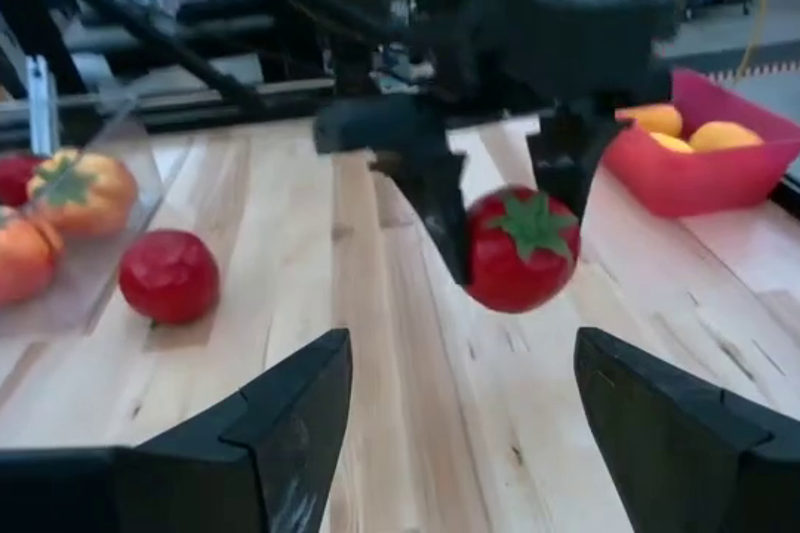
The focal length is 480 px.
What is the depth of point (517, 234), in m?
0.236
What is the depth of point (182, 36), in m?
0.822
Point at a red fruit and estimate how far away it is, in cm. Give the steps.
Position in the image: (523, 224)
Edge pixels: (521, 312), (525, 189)
Apparent size = sqrt((525 - 521)**2 + (312 - 189)**2) = 123 px
Real size ~ 6.3 cm
Depth = focal length * real size / apparent size = 480 * 6.3 / 123 = 24.6 cm
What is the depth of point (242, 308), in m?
0.370
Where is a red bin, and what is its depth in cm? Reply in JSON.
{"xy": [685, 184], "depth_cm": 40.2}
